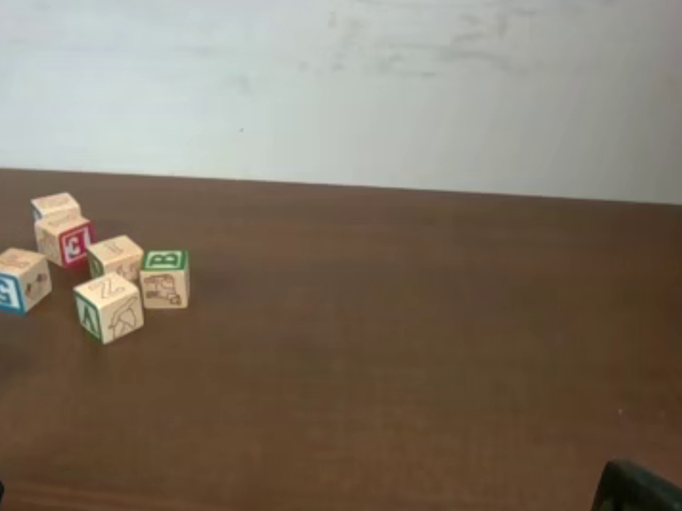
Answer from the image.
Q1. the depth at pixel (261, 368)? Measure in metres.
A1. Roughly 0.374 m

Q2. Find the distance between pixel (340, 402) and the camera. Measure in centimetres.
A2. Roughly 35.3 cm

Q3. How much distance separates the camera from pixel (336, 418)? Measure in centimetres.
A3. Roughly 34.2 cm

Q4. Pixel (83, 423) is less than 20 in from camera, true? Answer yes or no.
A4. Yes

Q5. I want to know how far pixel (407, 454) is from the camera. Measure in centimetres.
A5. Roughly 32.4 cm

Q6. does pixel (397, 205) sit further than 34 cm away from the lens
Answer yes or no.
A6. Yes

